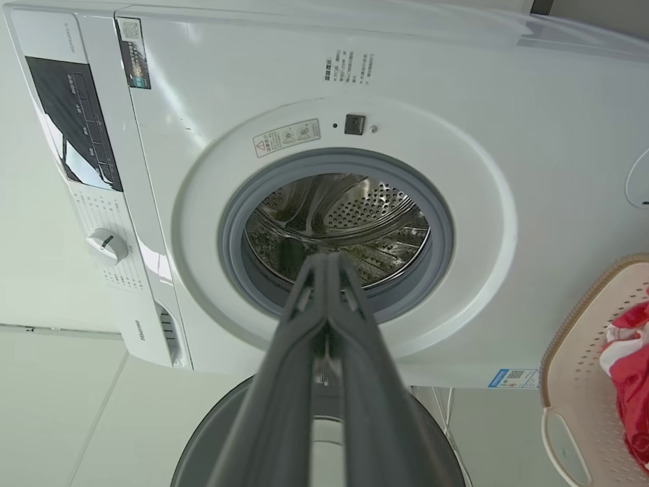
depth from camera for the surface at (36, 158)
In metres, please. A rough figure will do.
0.90 metres
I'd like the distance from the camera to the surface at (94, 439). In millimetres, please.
1088 millimetres
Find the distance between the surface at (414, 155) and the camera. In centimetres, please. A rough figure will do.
44 centimetres
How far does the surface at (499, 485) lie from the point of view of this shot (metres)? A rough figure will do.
0.93 metres
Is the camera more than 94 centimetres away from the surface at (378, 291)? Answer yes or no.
No
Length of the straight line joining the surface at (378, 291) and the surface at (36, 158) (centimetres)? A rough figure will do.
90 centimetres
